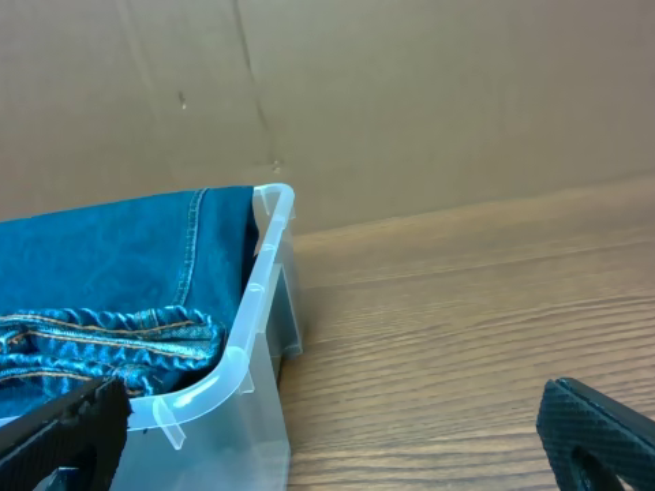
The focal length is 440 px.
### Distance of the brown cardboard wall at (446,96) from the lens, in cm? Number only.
56

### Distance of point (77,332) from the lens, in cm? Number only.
27

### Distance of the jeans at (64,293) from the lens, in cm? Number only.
33

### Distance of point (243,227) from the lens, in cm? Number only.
37

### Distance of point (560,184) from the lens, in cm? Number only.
60

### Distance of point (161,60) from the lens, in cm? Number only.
56

